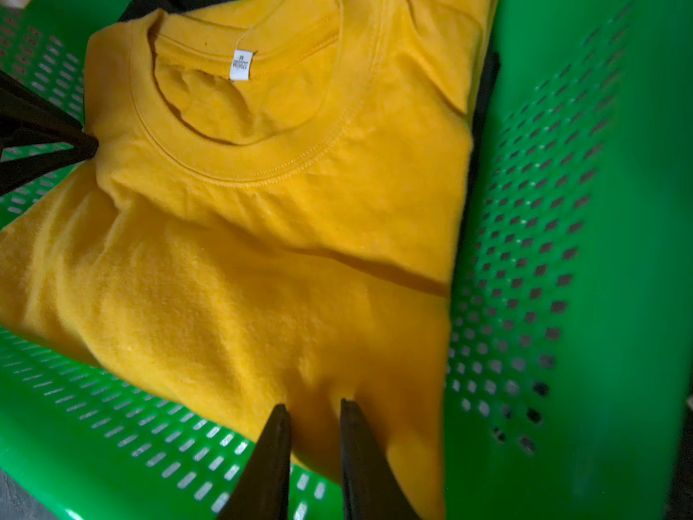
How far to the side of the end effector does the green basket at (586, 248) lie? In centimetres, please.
7.7 cm to the right

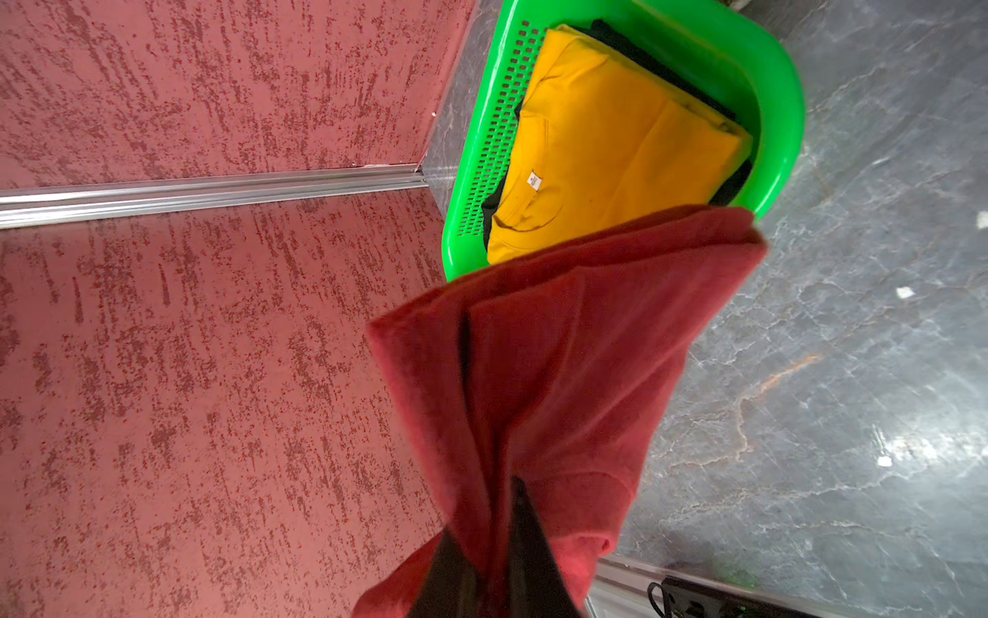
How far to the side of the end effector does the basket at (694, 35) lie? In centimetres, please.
11.8 cm to the right

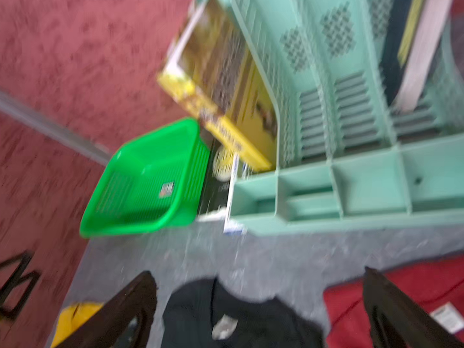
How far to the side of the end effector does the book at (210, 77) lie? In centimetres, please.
6.2 cm to the left

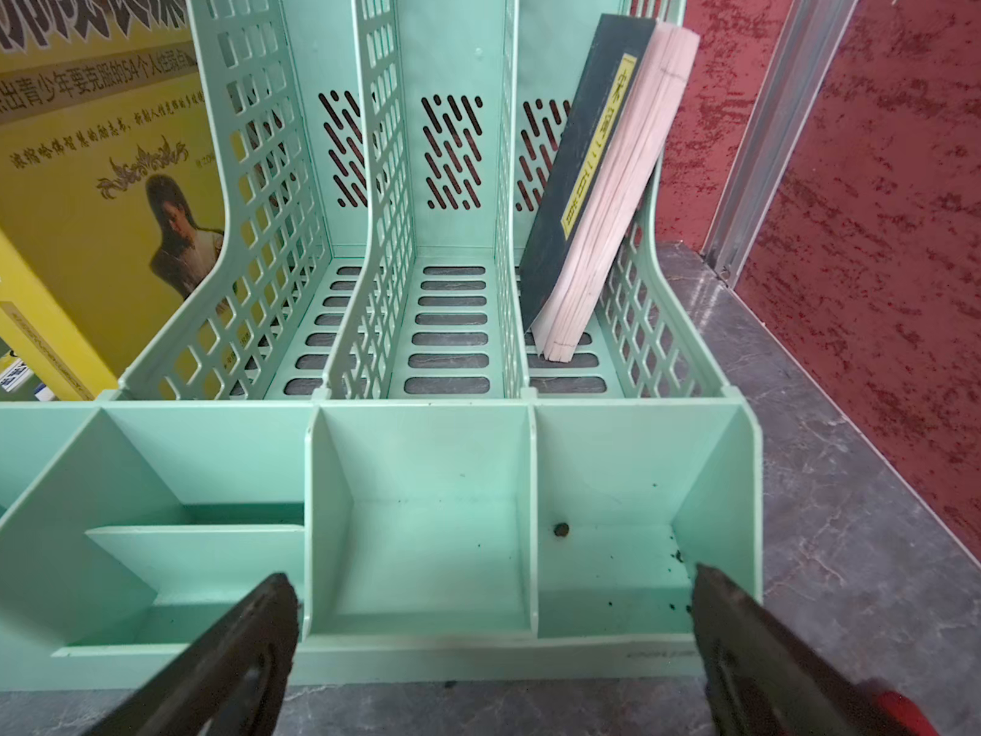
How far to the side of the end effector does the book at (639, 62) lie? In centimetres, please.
7.3 cm to the right

